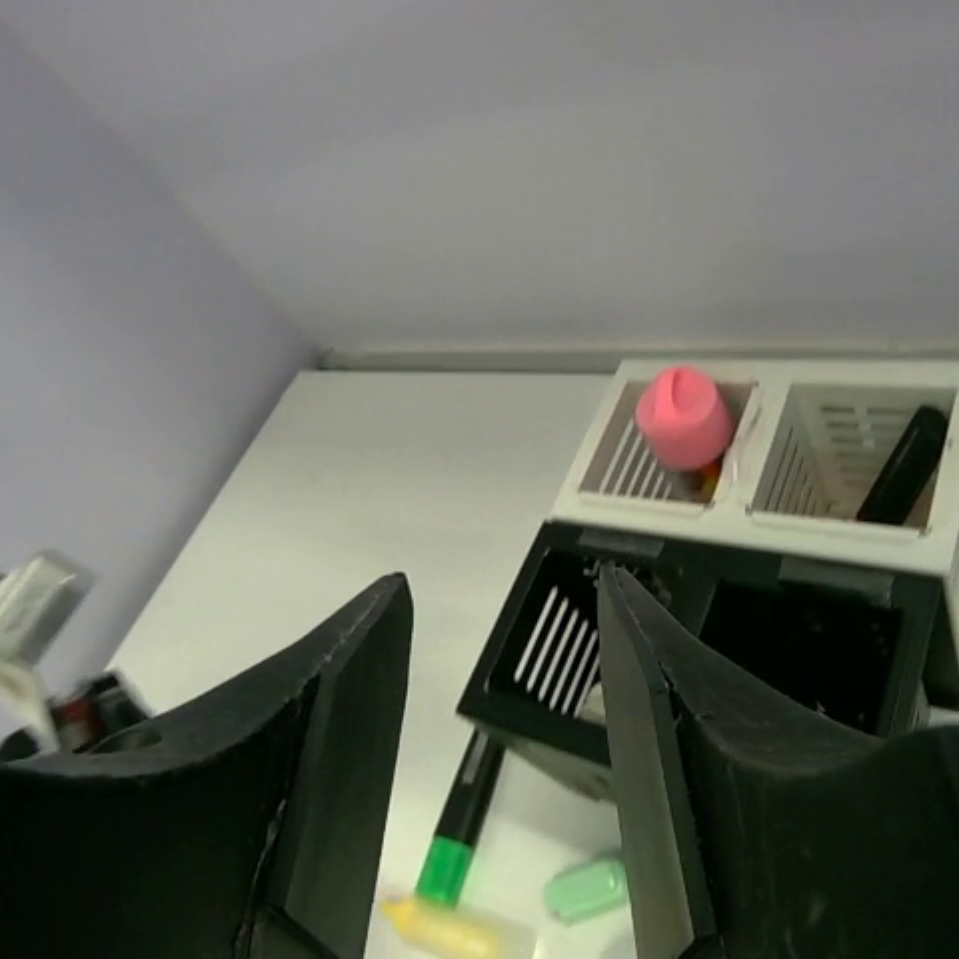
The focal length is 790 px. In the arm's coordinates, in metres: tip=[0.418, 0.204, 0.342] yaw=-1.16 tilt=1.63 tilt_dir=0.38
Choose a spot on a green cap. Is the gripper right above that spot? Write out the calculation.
Green cap: at (444, 870)
Going straight down, the gripper lands at: (834, 954)
Error right in the picture ≈ -0.199 m
Error up in the picture ≈ 0.063 m
Picture right, in the arm's axes = (cos(yaw), sin(yaw)) = (cos(-1.16), sin(-1.16)) = (0.399, -0.917)
Picture up, in the arm's axes = (-sin(yaw), cos(yaw)) = (0.917, 0.399)
Move = error right × picture right + error up × picture up = -0.199 × (0.399, -0.917) + 0.063 × (0.917, 0.399) = (-0.022, 0.208) m
New position = tip + move = (0.418, 0.204) + (-0.022, 0.208) = (0.396, 0.412) m
Length of the move = √((-0.022)² + 0.208²) = 0.209 m
Lined up (within 0.02 m)? 0.209 ≥ 0.02, so no
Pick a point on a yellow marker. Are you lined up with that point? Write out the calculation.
Yellow marker: at (450, 930)
Going straight down, the gripper lands at: (834, 954)
Error right in the picture ≈ -0.195 m
Error up in the picture ≈ 0.033 m
Picture right, in the arm's axes = (cos(yaw), sin(yaw)) = (cos(-1.16), sin(-1.16)) = (0.399, -0.917)
Picture up, in the arm's axes = (-sin(yaw), cos(yaw)) = (0.917, 0.399)
Move = error right × picture right + error up × picture up = -0.195 × (0.399, -0.917) + 0.033 × (0.917, 0.399) = (-0.048, 0.192) m
New position = tip + move = (0.418, 0.204) + (-0.048, 0.192) = (0.370, 0.396) m
Length of the move = √((-0.048)² + 0.192²) = 0.198 m
Lined up (within 0.02 m)? 0.198 ≥ 0.02, so no
